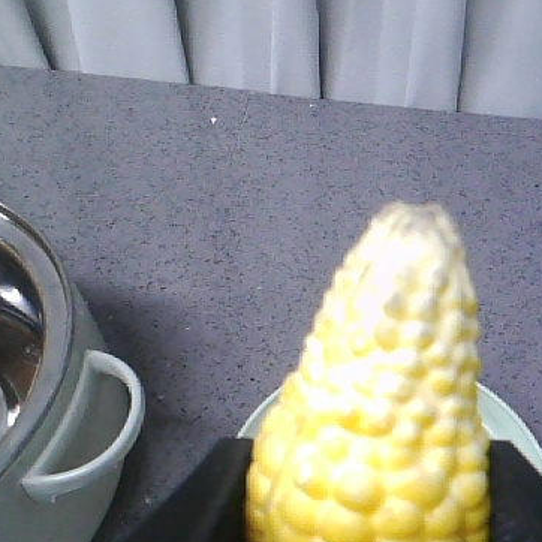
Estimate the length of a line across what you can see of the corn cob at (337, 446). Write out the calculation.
Actual span ≈ 3.4 cm
Opposite edges: (254, 444), (490, 452)
Apparent span = √((490 - 254)² + (452 - 444)²) = 236 px
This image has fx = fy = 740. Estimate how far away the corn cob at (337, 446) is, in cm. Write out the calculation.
Distance from the camera = focal length × actual span / apparent span = 740 × 3.4 / 236 = 10.7 cm
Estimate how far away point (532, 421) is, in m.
0.495
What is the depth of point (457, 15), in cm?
62.0
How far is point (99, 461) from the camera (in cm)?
33.3
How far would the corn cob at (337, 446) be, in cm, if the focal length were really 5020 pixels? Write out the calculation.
Distance from the camera = focal length × actual span / apparent span = 5020 × 3.4 / 236 = 72.3 cm
